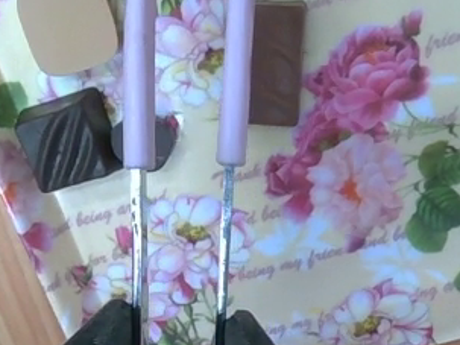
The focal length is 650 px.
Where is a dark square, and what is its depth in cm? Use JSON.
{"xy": [61, 128], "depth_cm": 19.1}
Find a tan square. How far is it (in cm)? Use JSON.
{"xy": [66, 15], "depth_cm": 18.5}
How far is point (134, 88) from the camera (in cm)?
13.1
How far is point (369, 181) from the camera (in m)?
0.20
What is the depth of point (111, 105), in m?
0.20
